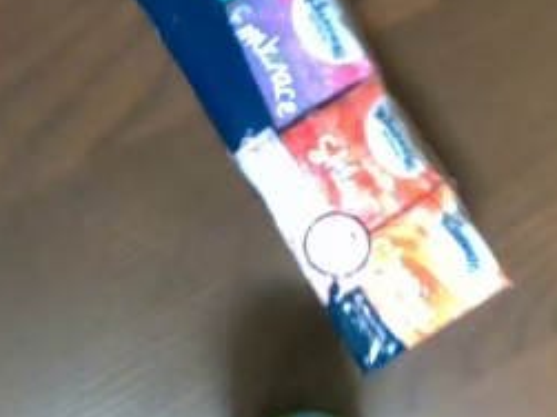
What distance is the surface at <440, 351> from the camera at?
roughly 36.0 cm
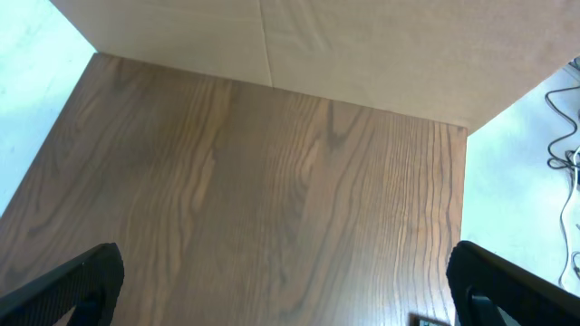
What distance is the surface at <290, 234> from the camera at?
roughly 50.8 cm
